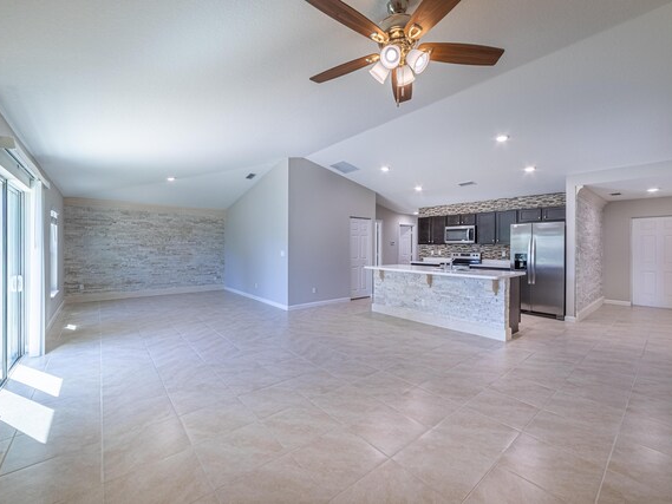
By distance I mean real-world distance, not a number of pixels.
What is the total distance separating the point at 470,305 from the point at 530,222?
2.59m

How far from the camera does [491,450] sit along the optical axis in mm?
1958

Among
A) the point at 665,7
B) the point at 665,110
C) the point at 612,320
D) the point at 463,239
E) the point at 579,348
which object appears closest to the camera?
the point at 665,7

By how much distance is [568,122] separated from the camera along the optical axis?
371cm

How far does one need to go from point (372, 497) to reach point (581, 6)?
3121 millimetres

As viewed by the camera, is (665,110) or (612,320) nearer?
(665,110)

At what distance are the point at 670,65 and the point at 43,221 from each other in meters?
6.66

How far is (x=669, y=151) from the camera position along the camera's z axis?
4016 mm

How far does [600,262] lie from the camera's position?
6.59 meters

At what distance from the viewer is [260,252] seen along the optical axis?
743 cm

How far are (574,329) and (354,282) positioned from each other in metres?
4.25

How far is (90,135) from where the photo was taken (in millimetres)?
3325

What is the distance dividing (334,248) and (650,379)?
17.1 ft

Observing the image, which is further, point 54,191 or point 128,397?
point 54,191

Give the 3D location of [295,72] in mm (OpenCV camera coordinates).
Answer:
(-311, -1414, 2531)

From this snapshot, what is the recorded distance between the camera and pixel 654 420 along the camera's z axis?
2.25 m

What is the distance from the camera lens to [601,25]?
220 cm

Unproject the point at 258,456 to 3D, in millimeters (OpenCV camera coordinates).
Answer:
(-468, 1238, 1957)

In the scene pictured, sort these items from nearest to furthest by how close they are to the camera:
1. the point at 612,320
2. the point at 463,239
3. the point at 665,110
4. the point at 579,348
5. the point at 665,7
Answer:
the point at 665,7
the point at 665,110
the point at 579,348
the point at 612,320
the point at 463,239

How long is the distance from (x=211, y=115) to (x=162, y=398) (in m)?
2.63

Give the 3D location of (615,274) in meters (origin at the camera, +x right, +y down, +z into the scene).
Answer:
(6.08, 0.48, 6.71)

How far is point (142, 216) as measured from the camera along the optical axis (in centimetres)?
826

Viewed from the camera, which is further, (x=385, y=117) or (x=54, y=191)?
(x=54, y=191)
